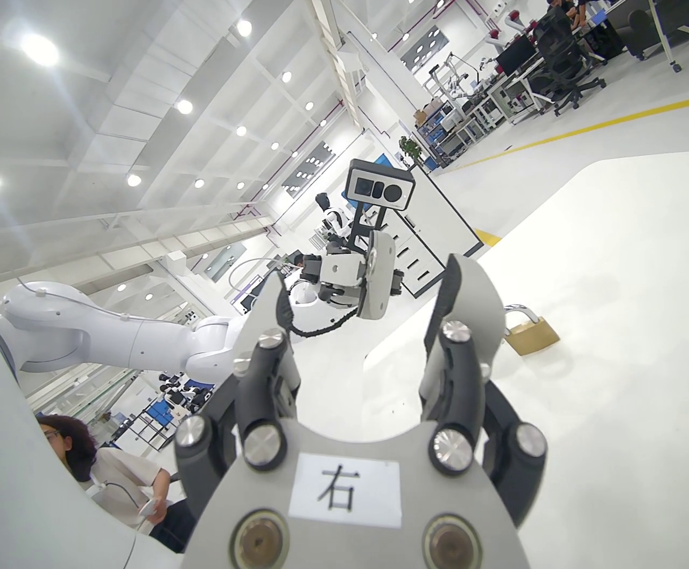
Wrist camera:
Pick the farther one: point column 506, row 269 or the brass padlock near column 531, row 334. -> Point column 506, row 269.
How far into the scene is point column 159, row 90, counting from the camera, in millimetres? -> Around 2884 millimetres.
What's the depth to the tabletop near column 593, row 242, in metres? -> Around 0.307 metres.
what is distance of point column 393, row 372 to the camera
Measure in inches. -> Around 18.0 inches.
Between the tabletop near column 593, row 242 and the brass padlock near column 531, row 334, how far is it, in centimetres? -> Around 16.2 centimetres.
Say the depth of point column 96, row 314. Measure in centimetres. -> Around 37.4 centimetres.
